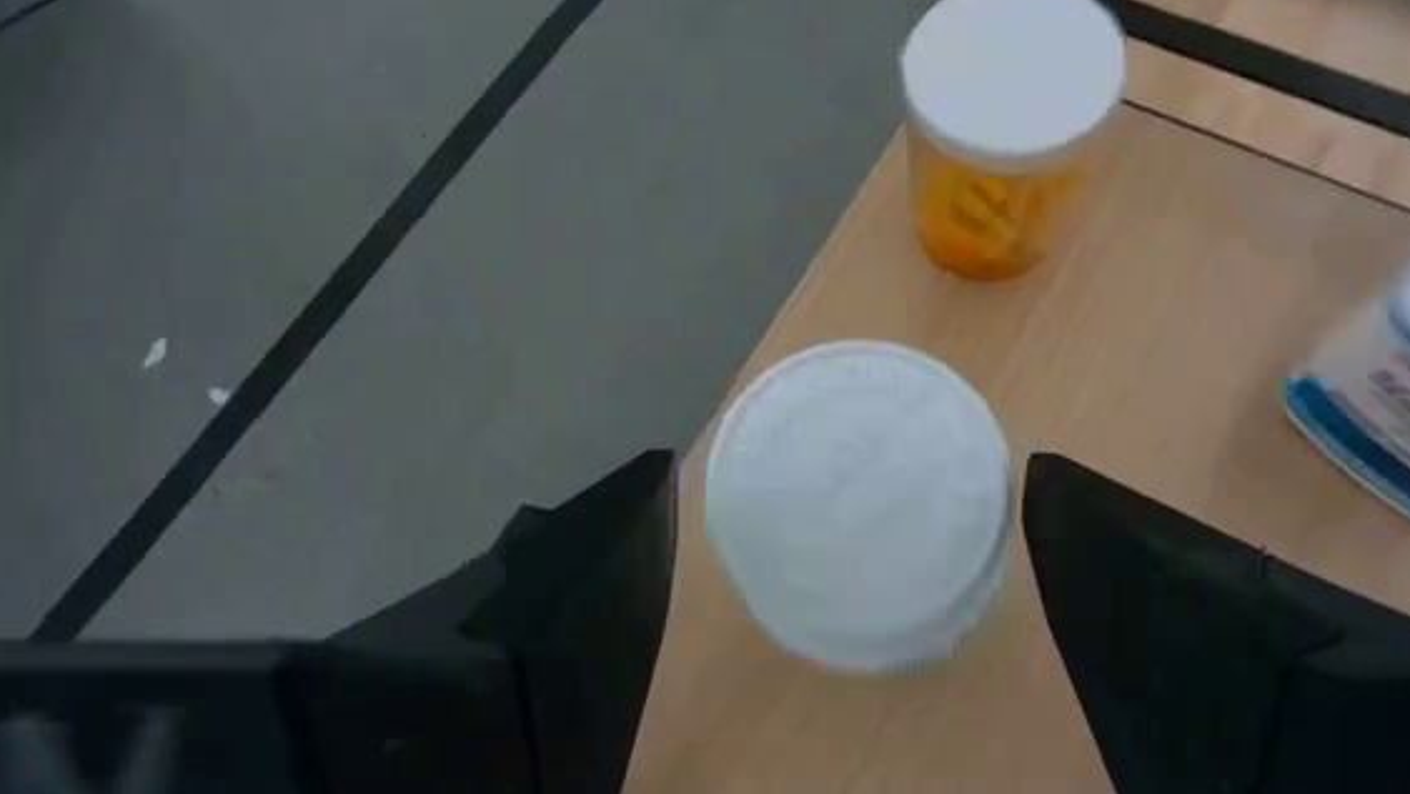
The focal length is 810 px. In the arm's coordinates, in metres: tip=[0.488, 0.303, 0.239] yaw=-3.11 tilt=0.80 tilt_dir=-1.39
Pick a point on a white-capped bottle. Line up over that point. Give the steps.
White-capped bottle: pixel (857, 499)
Spot straight below the gripper: (866, 497)
Gap right in the picture ≈ -0.001 m
Gap up in the picture ≈ -0.001 m
Picture right, in the arm's axes = (cos(yaw), sin(yaw)) = (cos(-3.11), sin(-3.11)) = (-1.000, -0.032)
Picture up, in the arm's axes = (-sin(yaw), cos(yaw)) = (0.032, -1.000)
Move = gap right · picture right + gap up · picture up = -0.001 · (-1.000, -0.032) + (-0.001) · (0.032, -1.000) = (0.001, 0.001) m
Goal = tip + move = (0.488, 0.303) + (0.001, 0.001) = (0.489, 0.304) m
Distance to move = √(0.001² + 0.001²) = 0.001 m
Lined up before moving (within 0.02 m)? 0.001 < 0.02, so yes
